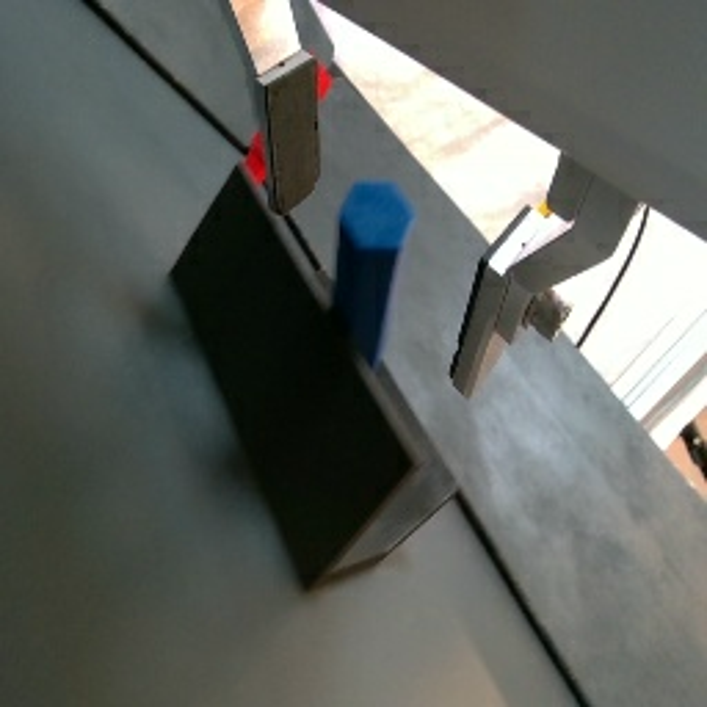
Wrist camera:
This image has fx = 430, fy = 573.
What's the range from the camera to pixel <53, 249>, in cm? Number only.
13.8

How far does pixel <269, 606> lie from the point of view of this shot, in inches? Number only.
4.8

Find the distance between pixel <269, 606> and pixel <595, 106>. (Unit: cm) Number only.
11.5

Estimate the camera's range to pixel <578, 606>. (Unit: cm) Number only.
31.5

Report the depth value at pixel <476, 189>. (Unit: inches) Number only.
23.0

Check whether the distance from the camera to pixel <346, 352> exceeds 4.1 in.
Yes.

